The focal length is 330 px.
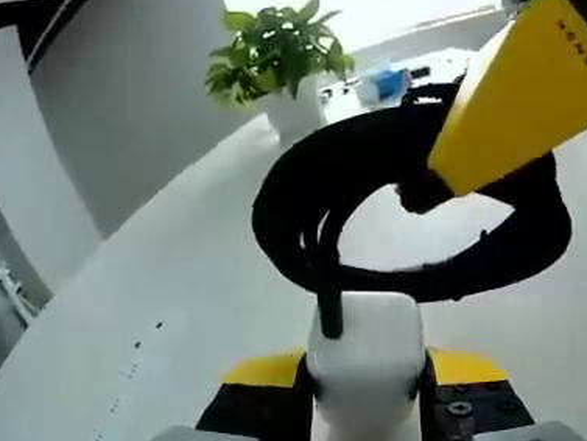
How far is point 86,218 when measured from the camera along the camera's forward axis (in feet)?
8.407

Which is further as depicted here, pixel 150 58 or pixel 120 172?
pixel 120 172

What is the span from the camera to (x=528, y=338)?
13.0 cm

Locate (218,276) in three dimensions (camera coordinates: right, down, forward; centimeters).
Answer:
(-8.1, 6.0, 34.4)

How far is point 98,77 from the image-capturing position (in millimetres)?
2193

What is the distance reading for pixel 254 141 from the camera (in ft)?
3.276

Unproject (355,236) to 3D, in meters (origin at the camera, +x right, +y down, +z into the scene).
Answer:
(0.056, 0.014, 0.295)

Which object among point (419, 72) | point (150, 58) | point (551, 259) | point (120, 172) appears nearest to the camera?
point (551, 259)

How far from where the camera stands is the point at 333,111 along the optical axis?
865 millimetres

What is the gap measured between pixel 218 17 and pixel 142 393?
7.446 ft

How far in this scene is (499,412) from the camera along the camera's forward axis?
6.0 cm

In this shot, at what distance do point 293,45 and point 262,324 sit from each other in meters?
0.635

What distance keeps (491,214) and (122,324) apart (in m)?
0.410

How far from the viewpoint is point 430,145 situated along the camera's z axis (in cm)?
6.5

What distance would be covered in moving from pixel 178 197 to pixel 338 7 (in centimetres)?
169.8

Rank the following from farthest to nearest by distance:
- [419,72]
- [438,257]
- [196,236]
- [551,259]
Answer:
1. [419,72]
2. [196,236]
3. [438,257]
4. [551,259]

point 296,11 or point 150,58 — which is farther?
point 150,58

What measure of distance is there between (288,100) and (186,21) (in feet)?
5.924

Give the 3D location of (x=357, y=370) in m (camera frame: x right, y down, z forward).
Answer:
(0.016, 0.041, 0.083)

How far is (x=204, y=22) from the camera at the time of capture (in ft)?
6.289

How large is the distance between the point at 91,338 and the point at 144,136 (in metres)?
2.377

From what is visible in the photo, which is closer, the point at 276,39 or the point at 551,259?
the point at 551,259

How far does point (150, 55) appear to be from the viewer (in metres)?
2.066
